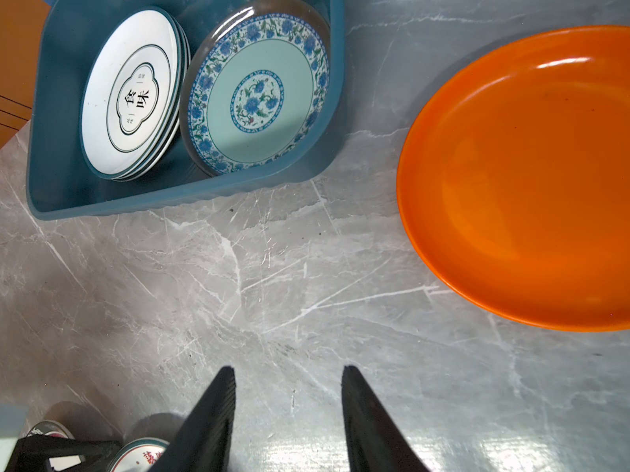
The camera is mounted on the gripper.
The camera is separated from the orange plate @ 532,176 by 16.7 cm.
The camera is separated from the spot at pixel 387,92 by 20.5 cm.
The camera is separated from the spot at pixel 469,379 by 17.6 cm.
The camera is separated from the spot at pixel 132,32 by 27.7 cm.
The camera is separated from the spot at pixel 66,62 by 29.0 cm.
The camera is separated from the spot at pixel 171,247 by 27.0 cm.
